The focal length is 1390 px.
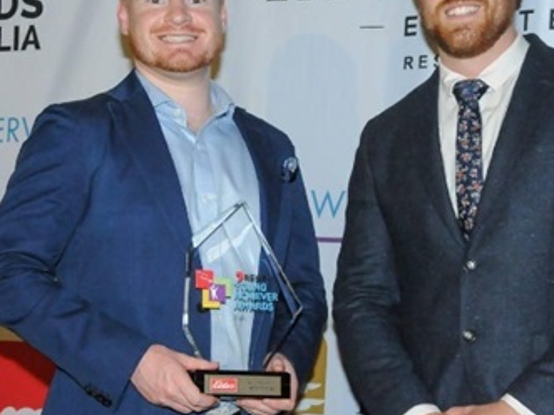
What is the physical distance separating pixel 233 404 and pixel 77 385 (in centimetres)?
28

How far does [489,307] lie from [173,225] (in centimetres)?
57

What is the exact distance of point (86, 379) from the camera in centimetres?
237

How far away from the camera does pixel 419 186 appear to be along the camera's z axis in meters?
2.48

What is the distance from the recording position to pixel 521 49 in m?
2.57

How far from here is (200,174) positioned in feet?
8.41

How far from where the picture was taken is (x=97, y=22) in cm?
373

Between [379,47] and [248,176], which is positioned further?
[379,47]

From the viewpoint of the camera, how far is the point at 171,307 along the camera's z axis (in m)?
2.46

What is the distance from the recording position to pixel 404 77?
3366mm

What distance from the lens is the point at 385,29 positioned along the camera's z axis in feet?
11.1

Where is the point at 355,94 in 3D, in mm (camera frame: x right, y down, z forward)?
(193, -278, 3408)

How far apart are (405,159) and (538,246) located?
32 centimetres

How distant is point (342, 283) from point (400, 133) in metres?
0.30

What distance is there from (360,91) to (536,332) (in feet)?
3.97

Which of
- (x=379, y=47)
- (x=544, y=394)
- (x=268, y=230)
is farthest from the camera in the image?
(x=379, y=47)

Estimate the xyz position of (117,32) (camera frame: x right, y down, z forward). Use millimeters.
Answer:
(-426, -469, 3706)

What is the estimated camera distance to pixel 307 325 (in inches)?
104

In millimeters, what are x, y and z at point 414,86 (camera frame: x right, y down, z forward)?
(331, -293, 3347)

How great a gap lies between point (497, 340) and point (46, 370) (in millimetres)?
1722

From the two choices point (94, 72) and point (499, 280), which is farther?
point (94, 72)

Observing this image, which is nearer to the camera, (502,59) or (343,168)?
(502,59)

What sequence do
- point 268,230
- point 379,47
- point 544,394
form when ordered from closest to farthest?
point 544,394
point 268,230
point 379,47
